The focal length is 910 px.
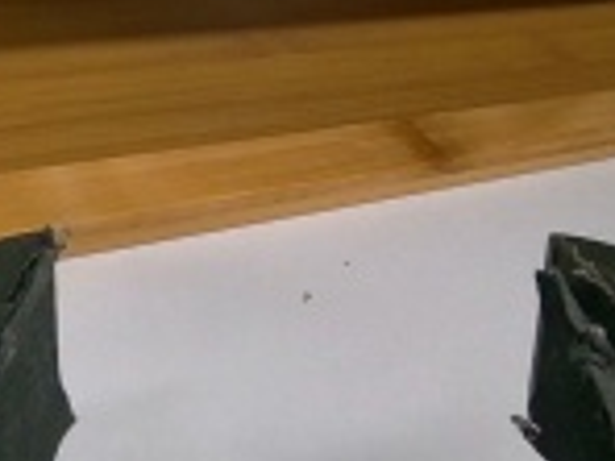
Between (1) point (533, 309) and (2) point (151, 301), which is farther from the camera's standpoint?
(1) point (533, 309)

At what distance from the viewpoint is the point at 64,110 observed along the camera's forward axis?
226 millimetres

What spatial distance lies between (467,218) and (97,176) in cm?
9.7

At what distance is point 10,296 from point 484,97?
220mm

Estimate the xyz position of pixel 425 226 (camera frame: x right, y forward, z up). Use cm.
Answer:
(2.9, 23.2, 0.1)

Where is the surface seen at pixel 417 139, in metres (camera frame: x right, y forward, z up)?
(0.029, 0.244, 0.024)

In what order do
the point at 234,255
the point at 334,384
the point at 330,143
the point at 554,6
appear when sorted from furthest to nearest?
the point at 554,6, the point at 330,143, the point at 234,255, the point at 334,384

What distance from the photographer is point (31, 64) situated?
239 millimetres

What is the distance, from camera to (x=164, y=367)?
0.176 m

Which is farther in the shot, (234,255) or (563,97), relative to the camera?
(563,97)

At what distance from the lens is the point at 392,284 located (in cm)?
21.2

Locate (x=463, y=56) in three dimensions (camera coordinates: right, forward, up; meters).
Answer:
(0.050, 0.299, 0.056)

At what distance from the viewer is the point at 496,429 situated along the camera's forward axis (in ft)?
0.607

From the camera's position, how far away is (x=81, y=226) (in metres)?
0.192

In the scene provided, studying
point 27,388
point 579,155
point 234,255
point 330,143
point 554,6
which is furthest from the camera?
point 554,6

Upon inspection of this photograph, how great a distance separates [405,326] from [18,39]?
0.439 feet

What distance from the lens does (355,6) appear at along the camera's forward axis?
0.311 meters

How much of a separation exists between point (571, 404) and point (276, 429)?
0.279 ft

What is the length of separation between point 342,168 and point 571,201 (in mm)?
70

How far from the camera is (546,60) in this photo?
311 millimetres

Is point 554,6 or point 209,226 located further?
point 554,6

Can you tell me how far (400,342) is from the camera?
7.79 inches

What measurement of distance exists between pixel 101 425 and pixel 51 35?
13.3 cm
